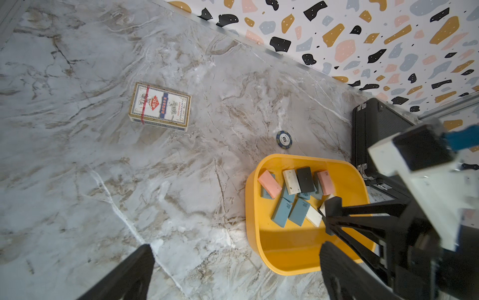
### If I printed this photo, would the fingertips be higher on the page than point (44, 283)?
Yes.

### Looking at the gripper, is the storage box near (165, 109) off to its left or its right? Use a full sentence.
With the gripper as reference, the storage box near (165, 109) sits to the left.

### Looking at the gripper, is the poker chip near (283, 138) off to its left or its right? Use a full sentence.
With the gripper as reference, the poker chip near (283, 138) sits to the right.

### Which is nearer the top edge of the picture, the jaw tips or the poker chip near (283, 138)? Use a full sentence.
The poker chip near (283, 138) is nearer the top of the picture than the jaw tips.

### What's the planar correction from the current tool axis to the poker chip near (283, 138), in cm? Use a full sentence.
To line the gripper up with the poker chip near (283, 138) in its own frame, it should move 10.3cm to the right and 4.7cm down.

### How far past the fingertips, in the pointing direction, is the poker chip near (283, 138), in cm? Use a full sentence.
Along the tool axis, the poker chip near (283, 138) sits beyond the tool tip by 28.5cm.

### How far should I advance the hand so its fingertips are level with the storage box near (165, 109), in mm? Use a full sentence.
In the gripper's forward direction, the gap from the tips to the storage box near (165, 109) measures 218mm.

